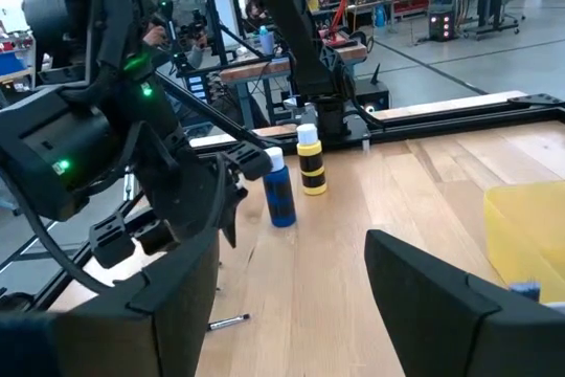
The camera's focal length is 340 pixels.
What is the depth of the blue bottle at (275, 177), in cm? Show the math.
Physical span ≈ 10.2 cm
Endpoints: (270, 148), (285, 226)
Span in the image = √((285 − 270)² + (226 − 148)²) = 79 px
Distance = focal length × physical span / span in the image = 340 × 10.2 / 79 = 43.9 cm
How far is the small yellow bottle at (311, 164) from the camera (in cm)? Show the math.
Physical span ≈ 10.3 cm
Endpoints: (306, 125), (315, 195)
Span in the image = √((315 − 306)² + (195 − 125)²) = 71 px
Distance = focal length × physical span / span in the image = 340 × 10.3 / 71 = 49.3 cm
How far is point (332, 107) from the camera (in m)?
0.60
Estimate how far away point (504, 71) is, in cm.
346.3
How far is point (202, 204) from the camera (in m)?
0.27
